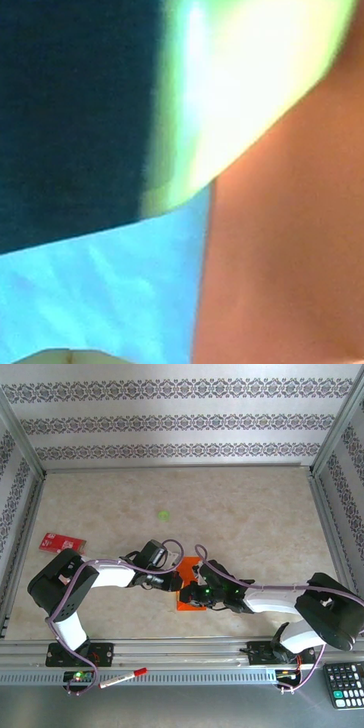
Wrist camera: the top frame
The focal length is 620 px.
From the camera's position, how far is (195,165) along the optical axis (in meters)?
0.079

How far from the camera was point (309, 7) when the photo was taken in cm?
8.0

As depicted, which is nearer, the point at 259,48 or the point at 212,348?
the point at 259,48

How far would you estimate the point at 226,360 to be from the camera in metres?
0.125

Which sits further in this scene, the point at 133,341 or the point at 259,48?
the point at 133,341

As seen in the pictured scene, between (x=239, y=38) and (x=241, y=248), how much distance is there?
0.055 meters

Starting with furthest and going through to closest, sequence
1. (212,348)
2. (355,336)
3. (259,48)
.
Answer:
(212,348) > (355,336) > (259,48)

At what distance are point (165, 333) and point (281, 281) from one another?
33mm

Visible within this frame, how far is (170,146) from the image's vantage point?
7.4 cm

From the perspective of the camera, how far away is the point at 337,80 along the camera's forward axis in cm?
9.8

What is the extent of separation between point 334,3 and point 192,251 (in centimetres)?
5.7

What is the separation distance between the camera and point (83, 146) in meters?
0.072

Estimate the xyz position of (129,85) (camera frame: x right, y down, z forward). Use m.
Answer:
(-0.006, -0.010, 0.067)

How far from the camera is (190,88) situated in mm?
68

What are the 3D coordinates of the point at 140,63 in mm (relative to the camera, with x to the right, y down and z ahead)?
(-4, -12, 65)

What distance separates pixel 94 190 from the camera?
7.8 centimetres

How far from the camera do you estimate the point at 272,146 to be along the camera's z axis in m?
0.108

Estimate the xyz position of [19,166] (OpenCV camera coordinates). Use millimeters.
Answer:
(-20, -2, 73)

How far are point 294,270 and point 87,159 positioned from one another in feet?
0.166

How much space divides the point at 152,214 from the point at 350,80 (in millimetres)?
37

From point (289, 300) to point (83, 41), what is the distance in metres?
0.067

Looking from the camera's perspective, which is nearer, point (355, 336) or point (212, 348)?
point (355, 336)

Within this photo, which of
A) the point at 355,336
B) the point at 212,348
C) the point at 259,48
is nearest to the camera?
the point at 259,48
